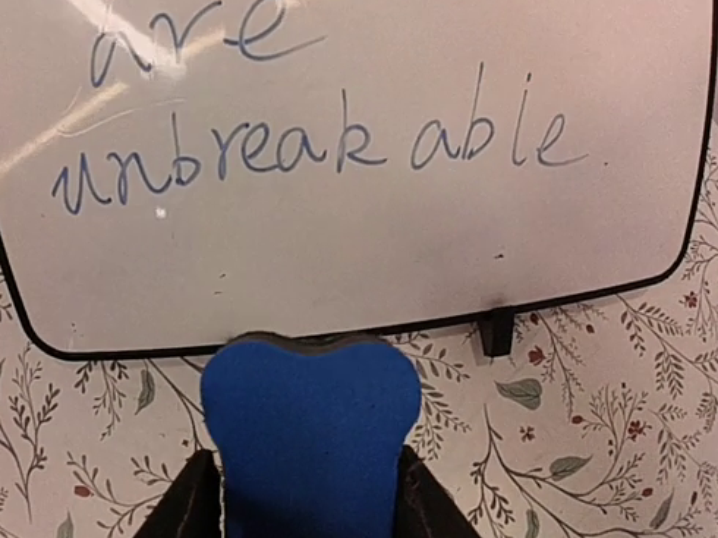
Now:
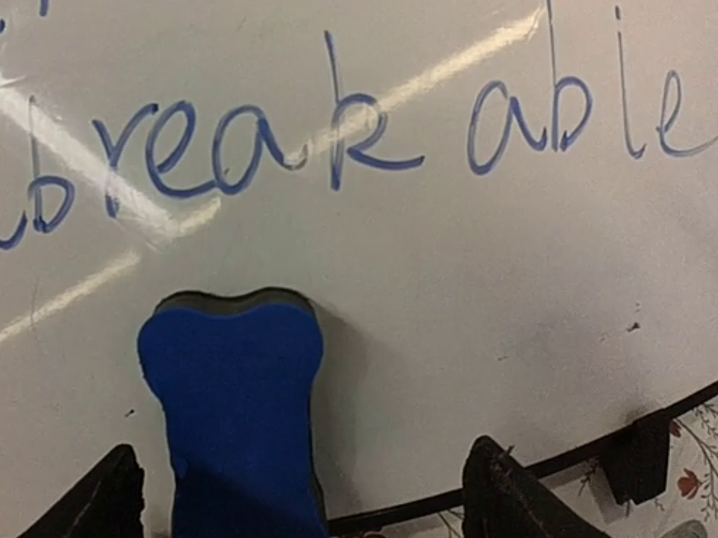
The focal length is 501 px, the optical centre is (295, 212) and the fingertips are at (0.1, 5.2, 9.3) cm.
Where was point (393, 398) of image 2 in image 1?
[355, 275]
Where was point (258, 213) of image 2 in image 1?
[298, 182]
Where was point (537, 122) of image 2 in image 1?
[455, 143]
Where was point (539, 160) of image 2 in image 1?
[453, 164]
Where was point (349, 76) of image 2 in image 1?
[354, 114]
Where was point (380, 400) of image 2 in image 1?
[348, 276]
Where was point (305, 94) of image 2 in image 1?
[329, 122]
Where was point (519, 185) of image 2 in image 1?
[438, 177]
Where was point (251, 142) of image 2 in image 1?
[297, 147]
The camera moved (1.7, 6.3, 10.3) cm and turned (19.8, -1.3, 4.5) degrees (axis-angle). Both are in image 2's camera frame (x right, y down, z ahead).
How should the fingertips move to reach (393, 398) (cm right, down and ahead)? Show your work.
Match in image 1: (355, 275)
Lens distortion: too large to triangulate
Depth by eye: about 12.0 cm
Right of the camera: about 2.5 cm
Down from the camera: about 4.7 cm
Offset = (right, down, depth) - fingertips = (2.5, 4.7, 12.0) - (0.1, 5.2, 9.3) = (2.4, -0.5, 2.7) cm
Would closing now pinch that exact spot? no
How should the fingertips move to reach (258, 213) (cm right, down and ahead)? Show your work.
Match in image 1: (298, 182)
Lens distortion: small
Without the rotation = (298, 182) rotated by (-19.8, 1.3, -4.5) degrees = (314, 358)
Disparity in y = 358 - 213 = 145 px
Pixels from centre = 358 - 212 = 146 px
Depth = (focal length * move down - pixels from centre * move ahead) / disparity = (501 * 6.3 - 146 * 10.3) / 145 = (3156.3 - 1503.8) / 145 = 1652.5 / 145 = 11.4 cm
Right of the camera = (x - centre x) * depth / focal length = (258 - 295) * 11.4 / 501 = -0.8 cm
Down from the camera = (y - centre y) * depth / focal length = (213 - 212) * 11.4 / 501 = 0.0 cm
Offset = (right, down, depth) - fingertips = (-0.8, 0.0, 11.4) - (0.1, 5.2, 9.3) = (-0.9, -5.2, 2.1) cm
Would closing now pinch that exact spot? no
